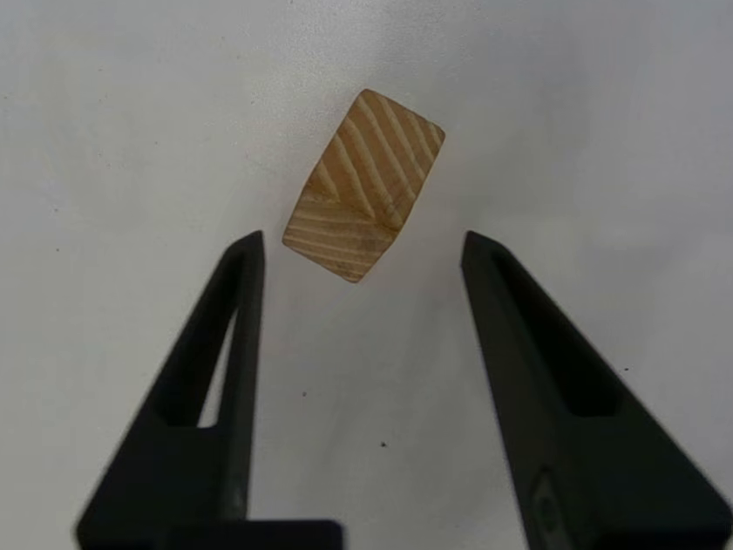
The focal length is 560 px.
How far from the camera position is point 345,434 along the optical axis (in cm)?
17.6

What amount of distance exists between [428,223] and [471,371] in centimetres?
4.6

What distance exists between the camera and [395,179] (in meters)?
0.136

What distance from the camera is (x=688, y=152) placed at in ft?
0.477

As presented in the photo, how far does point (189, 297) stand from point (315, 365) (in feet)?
0.142

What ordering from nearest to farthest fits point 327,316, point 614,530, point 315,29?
point 614,530 → point 315,29 → point 327,316

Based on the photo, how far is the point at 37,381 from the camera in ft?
0.584

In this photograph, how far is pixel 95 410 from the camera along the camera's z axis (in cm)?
18.0

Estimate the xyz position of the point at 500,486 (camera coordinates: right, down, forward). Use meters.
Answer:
(0.042, 0.066, 0.179)

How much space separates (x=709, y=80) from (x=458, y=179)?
0.063 meters

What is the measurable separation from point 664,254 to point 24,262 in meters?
0.184

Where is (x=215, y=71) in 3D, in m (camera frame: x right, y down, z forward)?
(-0.040, -0.054, 0.145)

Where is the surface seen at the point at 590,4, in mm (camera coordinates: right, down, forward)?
(53, -64, 136)

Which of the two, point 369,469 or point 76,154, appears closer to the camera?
point 76,154

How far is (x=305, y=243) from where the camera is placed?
153 millimetres

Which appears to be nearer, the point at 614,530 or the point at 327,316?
the point at 614,530

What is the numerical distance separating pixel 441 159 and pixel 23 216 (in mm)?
123

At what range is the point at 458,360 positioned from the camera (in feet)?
0.546

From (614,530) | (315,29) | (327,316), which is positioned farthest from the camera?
(327,316)

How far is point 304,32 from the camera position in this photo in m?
0.141

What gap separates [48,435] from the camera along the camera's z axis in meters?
0.184

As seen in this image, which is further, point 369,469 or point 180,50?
point 369,469
